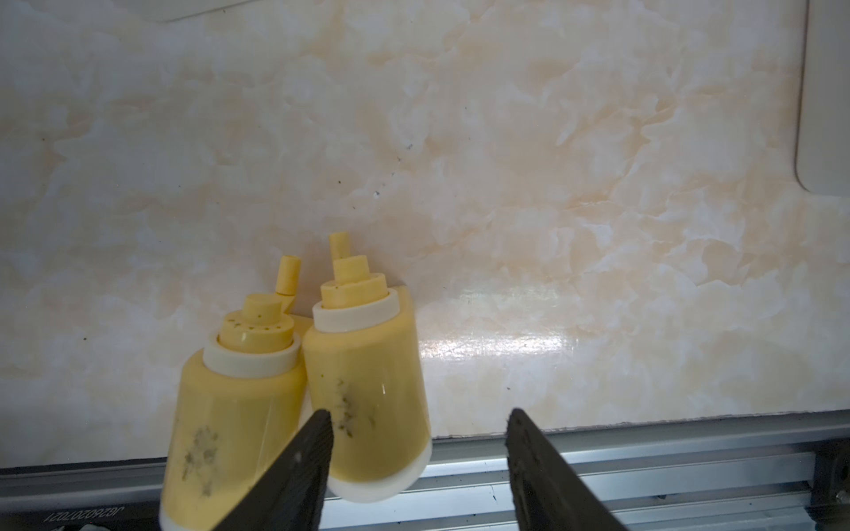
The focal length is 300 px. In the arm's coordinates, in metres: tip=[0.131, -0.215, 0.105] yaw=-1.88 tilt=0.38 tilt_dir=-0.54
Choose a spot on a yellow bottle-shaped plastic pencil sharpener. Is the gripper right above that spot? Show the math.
Yellow bottle-shaped plastic pencil sharpener: pixel (361, 344)
Going straight down, the gripper lands at: (416, 390)
Offset right in the image ≈ -0.019 m
Offset up in the image ≈ 0.021 m
Image right, in the arm's axes = (cos(yaw), sin(yaw)) = (cos(-1.88), sin(-1.88)) = (-0.304, -0.953)
Image up, in the arm's axes = (-sin(yaw), cos(yaw)) = (0.953, -0.304)
Move = offset right × image right + offset up × image up = -0.019 × (-0.304, -0.953) + 0.021 × (0.953, -0.304) = (0.026, 0.012) m
Target = tip + move = (0.131, -0.215) + (0.026, 0.012) = (0.157, -0.203) m
Distance to move = √(0.026² + 0.012²) = 0.029 m
Lined up (within 0.02 m)? 0.029 ≥ 0.02, so no
